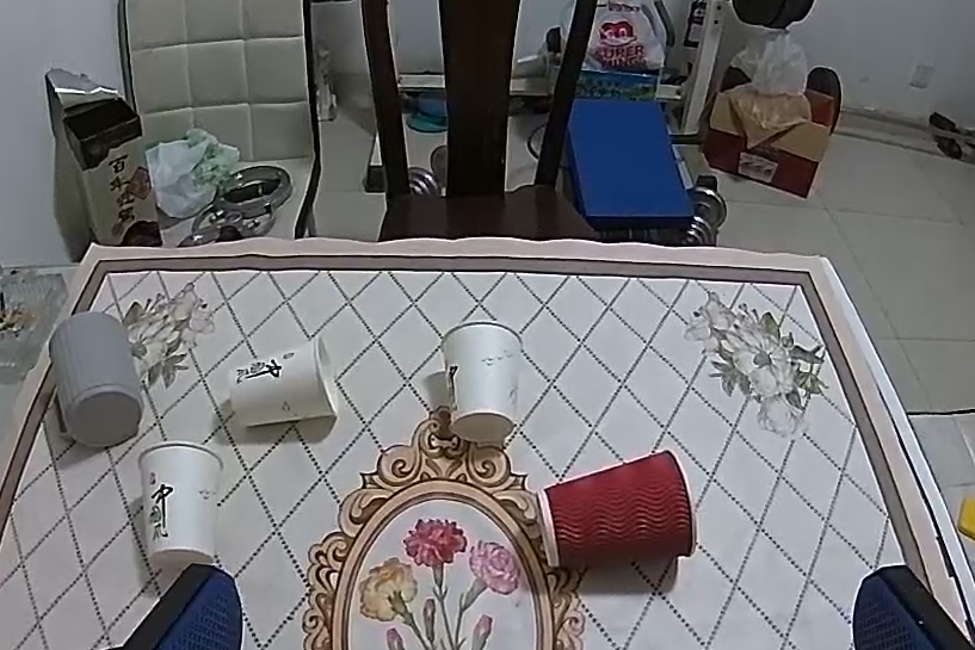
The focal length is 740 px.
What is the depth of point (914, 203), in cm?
238.1
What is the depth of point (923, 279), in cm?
207.3
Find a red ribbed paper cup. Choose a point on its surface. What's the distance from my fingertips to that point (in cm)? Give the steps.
Where the fingertips would meet: at (552, 563), depth ≈ 12.9 cm
Red ribbed paper cup: at (628, 511), depth ≈ 53.4 cm
Forward = object depth - fingertip depth = 53.4 - 12.9 = 40.5 cm
Right of the fingertips ≈ 5.9 cm
Down from the fingertips ≈ 7.5 cm
Straight-line distance = sqrt(forward^2 + right^2 + down^2) = sqrt(40.5^2 + 5.9^2 + 7.5^2) = 41.6 cm
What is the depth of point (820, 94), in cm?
220.2
